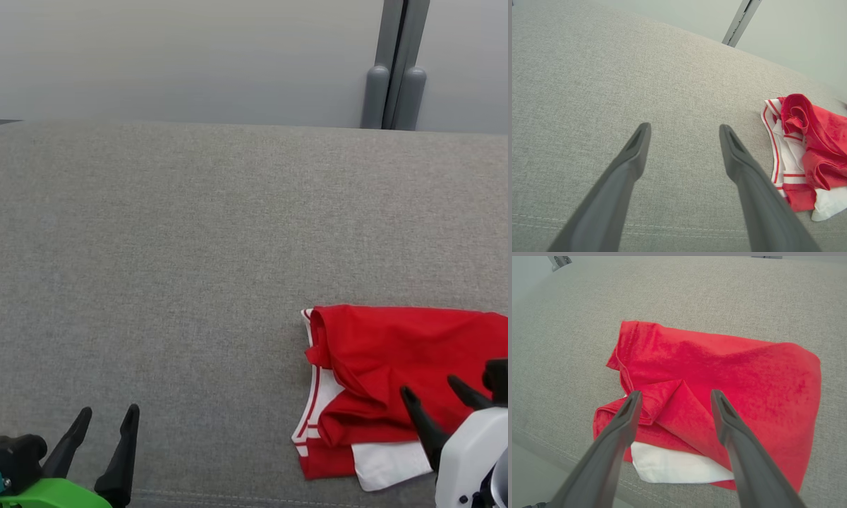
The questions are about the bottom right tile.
Q: How far from the camera would you say the spot at (x=645, y=480) is?
A: 0.186 m.
Q: How far from the camera would you say the white underlayer at (x=669, y=466) is?
A: 0.175 m.
Q: How far from the camera would you say the spot at (x=667, y=298) is?
A: 0.307 m.
Q: How far from the camera would you say the spot at (x=581, y=467) is?
A: 0.059 m.
Q: How far from the camera would you say the spot at (x=844, y=375) is?
A: 0.201 m.
